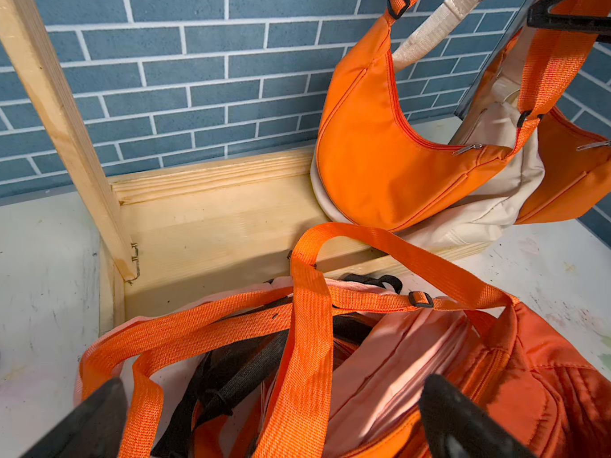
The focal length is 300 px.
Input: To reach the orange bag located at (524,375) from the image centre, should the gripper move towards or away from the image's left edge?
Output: away from
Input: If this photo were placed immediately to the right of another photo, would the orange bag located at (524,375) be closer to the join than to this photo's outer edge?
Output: no
